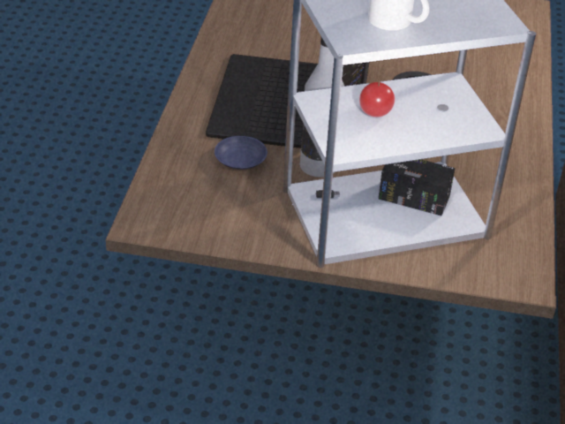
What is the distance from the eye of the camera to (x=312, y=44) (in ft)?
8.435

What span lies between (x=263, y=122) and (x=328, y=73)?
0.934 ft

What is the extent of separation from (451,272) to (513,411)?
2.271 ft

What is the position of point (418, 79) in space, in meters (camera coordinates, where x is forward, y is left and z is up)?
(2.066, -0.254, 0.247)

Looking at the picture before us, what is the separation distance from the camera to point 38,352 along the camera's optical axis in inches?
103.66

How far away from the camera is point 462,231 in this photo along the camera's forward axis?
2067mm

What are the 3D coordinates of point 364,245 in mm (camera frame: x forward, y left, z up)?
(2027, -149, -60)

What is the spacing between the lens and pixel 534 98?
244.1cm

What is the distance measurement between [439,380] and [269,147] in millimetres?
748

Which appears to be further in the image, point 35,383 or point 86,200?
point 86,200

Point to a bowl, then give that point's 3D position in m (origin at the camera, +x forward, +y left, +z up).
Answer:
[240, 152], at (2.241, 0.085, 0.120)

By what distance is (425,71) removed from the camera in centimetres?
250.6

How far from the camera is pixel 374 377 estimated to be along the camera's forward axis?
261.7 centimetres

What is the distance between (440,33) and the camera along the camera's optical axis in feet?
5.855

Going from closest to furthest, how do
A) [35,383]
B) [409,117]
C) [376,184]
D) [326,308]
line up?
1. [409,117]
2. [376,184]
3. [35,383]
4. [326,308]

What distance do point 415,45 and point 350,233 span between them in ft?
1.417

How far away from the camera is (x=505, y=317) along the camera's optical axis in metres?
2.786

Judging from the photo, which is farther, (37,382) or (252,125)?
(37,382)
